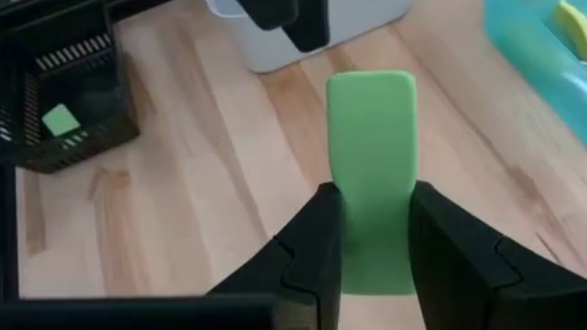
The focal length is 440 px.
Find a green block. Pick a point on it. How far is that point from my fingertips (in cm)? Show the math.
Where the fingertips would meet: pixel (382, 208), depth: about 10.9 cm
Green block: pixel (371, 98), depth: about 10.0 cm
Forward = object depth - fingertip depth = 10.0 - 10.9 = -0.9 cm
Right of the fingertips: about -0.3 cm
Down from the fingertips: about -2.7 cm
Total distance = sqrt(forward^2 + right^2 + down^2) = sqrt((-0.9)^2 + (-0.3)^2 + (-2.7)^2) = 2.9 cm
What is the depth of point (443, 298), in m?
0.086
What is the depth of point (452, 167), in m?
0.341
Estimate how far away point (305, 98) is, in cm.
39.3
